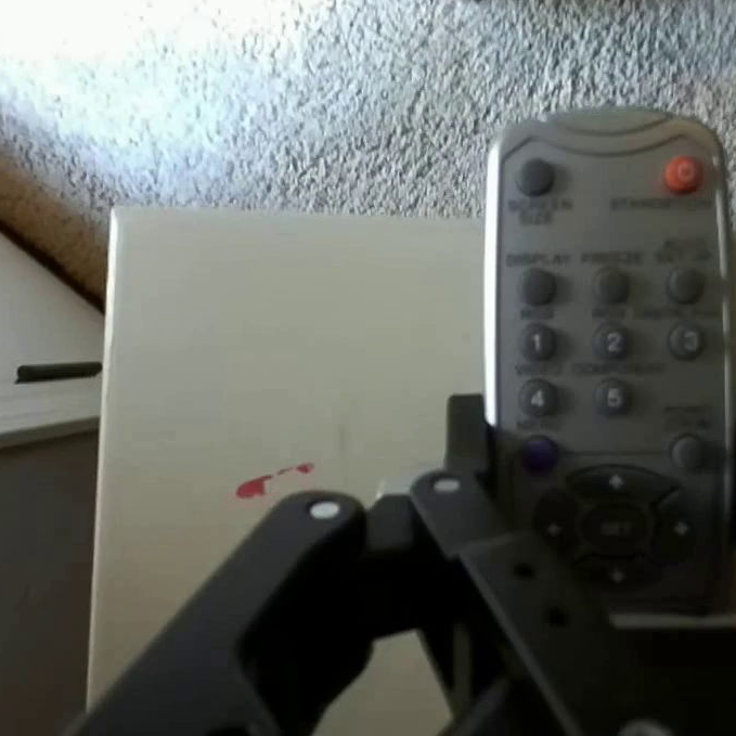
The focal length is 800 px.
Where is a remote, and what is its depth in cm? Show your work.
Position in the image: (609, 233)
Opposite edges: (485, 360), (730, 360)
Apparent span = 730 − 485 = 245 px
True span ≈ 4.5 cm
Depth = focal length × true span / apparent span = 800 × 4.5 / 245 = 14.7 cm
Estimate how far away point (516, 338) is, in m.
0.148
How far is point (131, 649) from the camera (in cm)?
19.5
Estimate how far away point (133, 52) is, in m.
1.027
